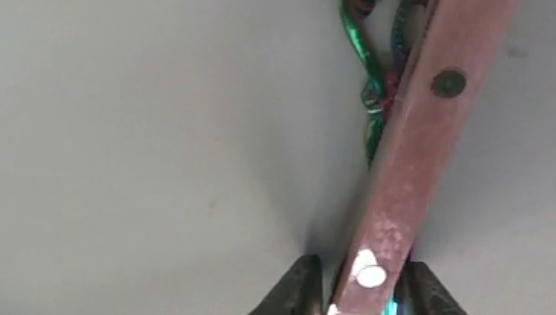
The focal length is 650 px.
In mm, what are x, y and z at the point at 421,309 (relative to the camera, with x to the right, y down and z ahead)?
(24, 26, 108)

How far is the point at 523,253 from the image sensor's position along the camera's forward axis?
149 millimetres

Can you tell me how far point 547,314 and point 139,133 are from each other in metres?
0.11

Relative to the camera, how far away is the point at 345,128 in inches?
5.05

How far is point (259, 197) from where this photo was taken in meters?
0.14

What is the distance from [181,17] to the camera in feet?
0.38

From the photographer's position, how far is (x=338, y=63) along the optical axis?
12.0 cm

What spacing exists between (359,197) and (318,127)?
0.78 inches

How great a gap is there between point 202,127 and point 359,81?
0.03m

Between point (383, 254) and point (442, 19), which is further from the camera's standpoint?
point (383, 254)

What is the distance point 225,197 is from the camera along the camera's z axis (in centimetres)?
13.8

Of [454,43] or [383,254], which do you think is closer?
[454,43]

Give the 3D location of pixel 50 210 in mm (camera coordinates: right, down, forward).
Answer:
(-45, 11, 140)

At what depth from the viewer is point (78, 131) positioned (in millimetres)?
128

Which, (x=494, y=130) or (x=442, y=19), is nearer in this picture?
(x=442, y=19)

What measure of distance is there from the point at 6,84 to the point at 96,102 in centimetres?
1.5

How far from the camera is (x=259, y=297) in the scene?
156 mm

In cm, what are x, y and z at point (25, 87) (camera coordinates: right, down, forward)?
(-4.4, -1.2, 12.3)

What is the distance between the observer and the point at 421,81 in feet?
0.35

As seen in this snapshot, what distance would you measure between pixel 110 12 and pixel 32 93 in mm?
22
